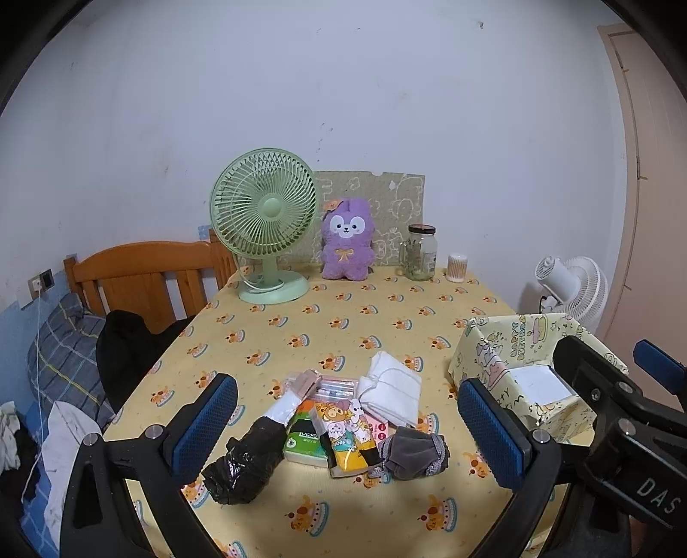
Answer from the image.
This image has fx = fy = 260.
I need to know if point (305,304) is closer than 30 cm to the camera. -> No.
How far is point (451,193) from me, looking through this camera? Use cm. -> About 68.7 cm from the camera.
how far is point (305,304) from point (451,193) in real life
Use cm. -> Looks like 52.6 cm.
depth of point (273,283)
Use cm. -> 59.5 cm from the camera.
